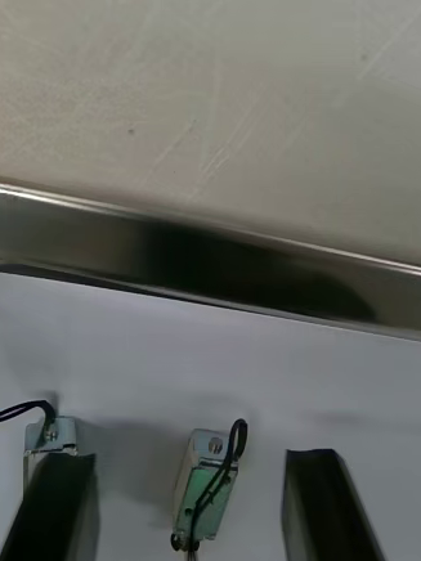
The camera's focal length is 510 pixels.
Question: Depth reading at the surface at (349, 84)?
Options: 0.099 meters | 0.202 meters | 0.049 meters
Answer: 0.099 meters

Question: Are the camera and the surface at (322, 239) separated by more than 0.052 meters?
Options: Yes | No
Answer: Yes

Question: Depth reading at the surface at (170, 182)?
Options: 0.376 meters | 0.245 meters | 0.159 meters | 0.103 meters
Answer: 0.103 meters

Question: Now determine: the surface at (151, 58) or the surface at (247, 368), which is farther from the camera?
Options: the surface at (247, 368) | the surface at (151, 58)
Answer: the surface at (247, 368)

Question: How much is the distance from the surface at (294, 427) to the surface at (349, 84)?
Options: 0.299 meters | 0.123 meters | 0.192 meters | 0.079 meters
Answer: 0.079 meters

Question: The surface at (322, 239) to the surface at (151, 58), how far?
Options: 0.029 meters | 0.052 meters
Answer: 0.052 meters

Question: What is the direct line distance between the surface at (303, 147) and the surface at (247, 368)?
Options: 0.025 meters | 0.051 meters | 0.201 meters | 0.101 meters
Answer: 0.051 meters

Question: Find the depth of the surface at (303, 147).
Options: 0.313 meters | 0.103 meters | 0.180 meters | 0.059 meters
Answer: 0.103 meters

